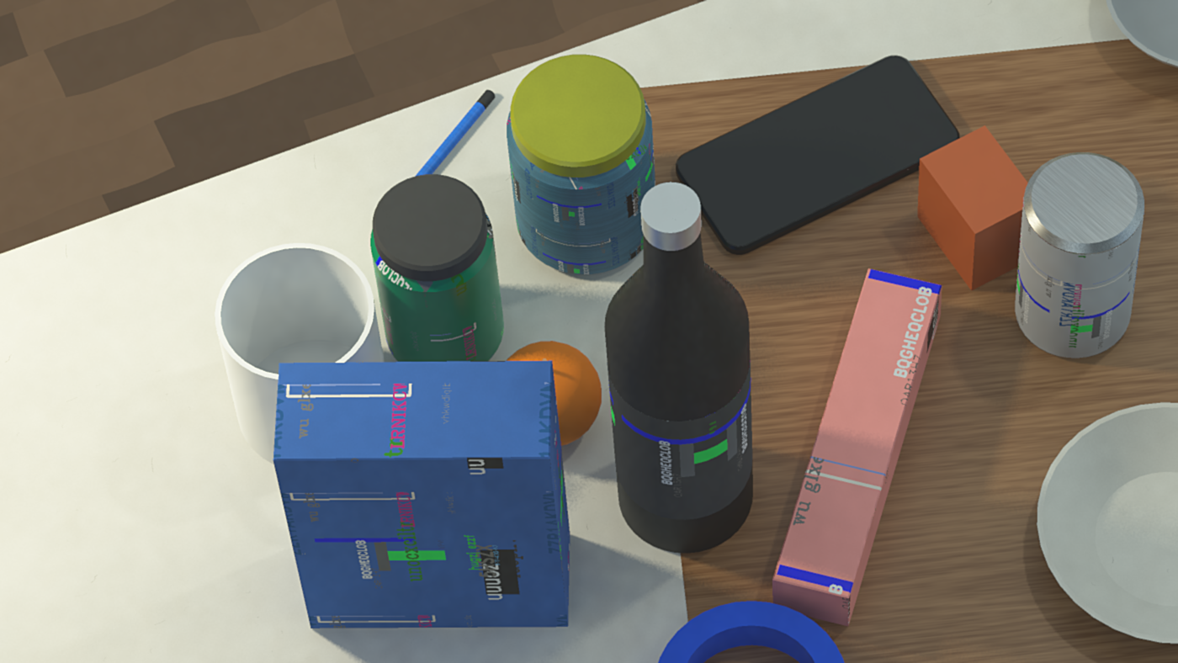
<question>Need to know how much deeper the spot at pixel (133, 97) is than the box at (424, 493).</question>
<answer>4.7 ft</answer>
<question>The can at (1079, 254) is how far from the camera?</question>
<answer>7.6 ft</answer>
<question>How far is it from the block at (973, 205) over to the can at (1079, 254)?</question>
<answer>0.3 ft</answer>
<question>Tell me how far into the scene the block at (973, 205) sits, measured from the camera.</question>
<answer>7.9 ft</answer>
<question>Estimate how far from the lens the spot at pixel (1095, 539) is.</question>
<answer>7.7 ft</answer>
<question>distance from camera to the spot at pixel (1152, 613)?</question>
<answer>7.6 ft</answer>
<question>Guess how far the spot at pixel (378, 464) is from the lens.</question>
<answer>7.2 ft</answer>
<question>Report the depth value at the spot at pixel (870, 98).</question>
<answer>8.2 ft</answer>
